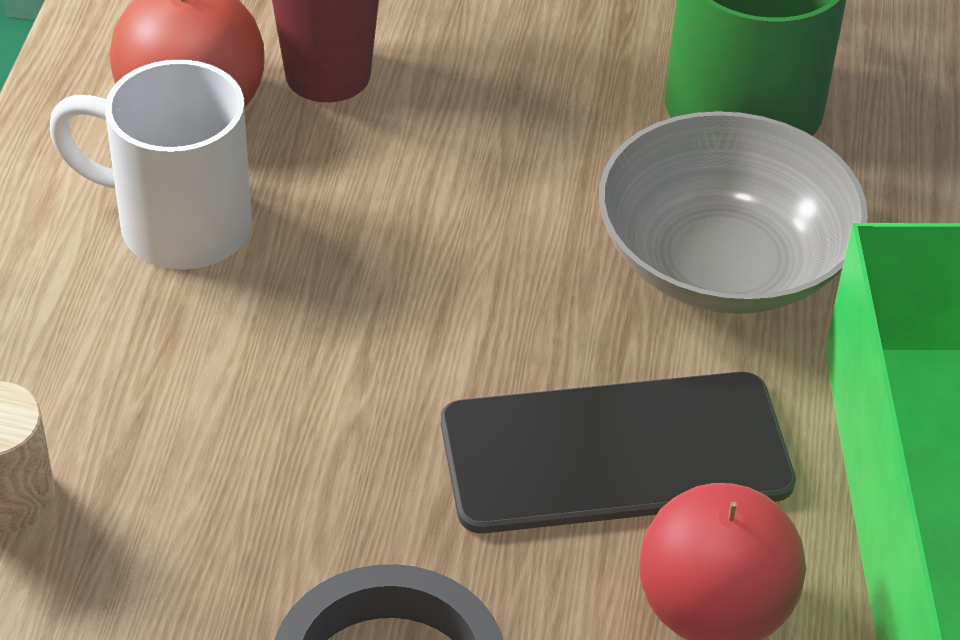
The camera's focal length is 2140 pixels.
Work out how far the phone at <610, 449> is from the camera's viewpoint.

100.1 centimeters or so.

Distance between the mug at <170, 185> and the phone at <610, 449> please

~24.9 centimeters

What's the distance from my viewpoint to the mug at <170, 185>?

The mug at <170, 185> sits about 104.1 centimeters away.

Estimate how far from the lens point <547, 369> is.

About 104.5 centimeters.

